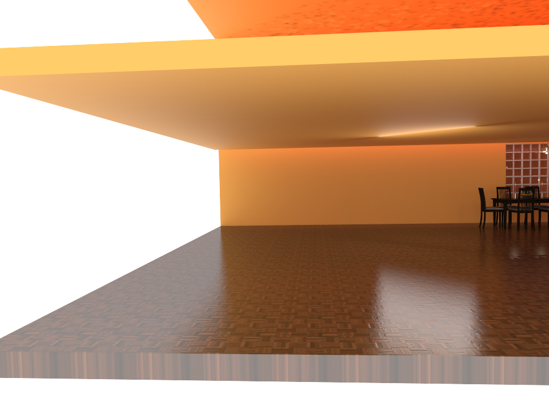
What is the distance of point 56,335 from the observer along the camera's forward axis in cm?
349

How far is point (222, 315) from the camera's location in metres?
3.92

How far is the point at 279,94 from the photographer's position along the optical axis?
3.92 metres

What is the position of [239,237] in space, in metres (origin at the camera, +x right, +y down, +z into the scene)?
(-0.65, 0.57, 9.23)

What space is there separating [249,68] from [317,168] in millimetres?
8371

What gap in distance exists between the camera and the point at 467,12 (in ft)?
31.9

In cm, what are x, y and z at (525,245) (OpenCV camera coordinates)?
(371, 59, 742)

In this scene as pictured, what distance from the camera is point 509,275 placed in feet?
17.3

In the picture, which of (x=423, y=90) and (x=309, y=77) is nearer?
(x=309, y=77)

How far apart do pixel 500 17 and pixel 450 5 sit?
1461 millimetres

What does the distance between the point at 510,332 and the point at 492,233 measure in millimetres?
6125

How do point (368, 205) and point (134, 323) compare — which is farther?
point (368, 205)

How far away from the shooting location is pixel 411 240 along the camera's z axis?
8.26 meters

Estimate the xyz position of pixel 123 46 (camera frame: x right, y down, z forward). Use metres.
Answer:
(-0.90, -0.95, 3.00)

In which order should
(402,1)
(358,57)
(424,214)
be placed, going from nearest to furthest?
1. (358,57)
2. (402,1)
3. (424,214)

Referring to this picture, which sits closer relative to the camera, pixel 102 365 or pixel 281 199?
pixel 102 365

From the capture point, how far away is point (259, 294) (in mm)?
4615

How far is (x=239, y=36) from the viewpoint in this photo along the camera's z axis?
11.1m

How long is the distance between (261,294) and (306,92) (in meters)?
1.88

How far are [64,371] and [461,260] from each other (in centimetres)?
480

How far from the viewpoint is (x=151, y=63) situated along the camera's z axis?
2.99 m

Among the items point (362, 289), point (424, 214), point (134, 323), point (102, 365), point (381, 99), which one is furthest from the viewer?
point (424, 214)

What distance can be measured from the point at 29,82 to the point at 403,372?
9.77 ft
